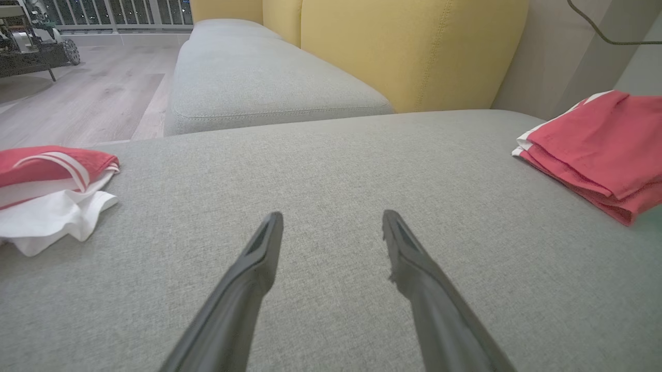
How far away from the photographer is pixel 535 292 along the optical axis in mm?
186

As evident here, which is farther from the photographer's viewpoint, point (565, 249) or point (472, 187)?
point (472, 187)

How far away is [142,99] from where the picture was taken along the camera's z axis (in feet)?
4.888

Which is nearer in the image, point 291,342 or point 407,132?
point 291,342

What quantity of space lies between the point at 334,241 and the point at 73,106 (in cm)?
194.7

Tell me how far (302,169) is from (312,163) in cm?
1.8

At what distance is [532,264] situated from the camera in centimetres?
20.4

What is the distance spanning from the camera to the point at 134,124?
48.59 inches

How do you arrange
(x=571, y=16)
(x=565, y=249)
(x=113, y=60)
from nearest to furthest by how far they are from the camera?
1. (x=565, y=249)
2. (x=571, y=16)
3. (x=113, y=60)

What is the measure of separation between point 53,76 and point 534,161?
2.786m

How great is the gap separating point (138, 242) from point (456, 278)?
236 mm

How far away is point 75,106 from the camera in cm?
135.9

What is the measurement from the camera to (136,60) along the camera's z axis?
2287mm

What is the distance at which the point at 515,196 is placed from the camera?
0.888 feet

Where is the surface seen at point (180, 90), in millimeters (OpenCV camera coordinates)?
(-363, -257, 595)

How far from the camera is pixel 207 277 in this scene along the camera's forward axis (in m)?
0.167

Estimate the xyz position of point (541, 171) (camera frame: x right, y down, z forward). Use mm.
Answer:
(275, -33, 323)
